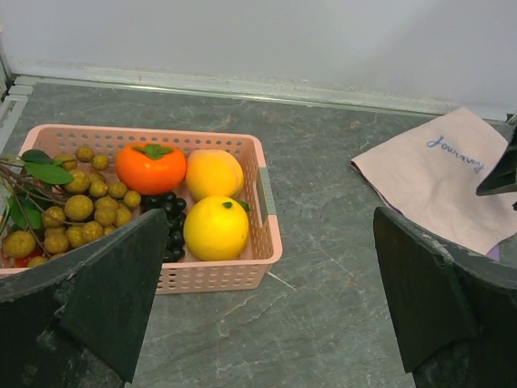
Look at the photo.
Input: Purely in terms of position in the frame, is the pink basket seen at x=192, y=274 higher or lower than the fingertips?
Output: lower
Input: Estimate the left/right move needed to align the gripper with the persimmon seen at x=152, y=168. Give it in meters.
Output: 0.147 m left
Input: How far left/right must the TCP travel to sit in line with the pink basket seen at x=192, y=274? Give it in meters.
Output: 0.085 m left
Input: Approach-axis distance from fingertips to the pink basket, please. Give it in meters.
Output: 0.077 m
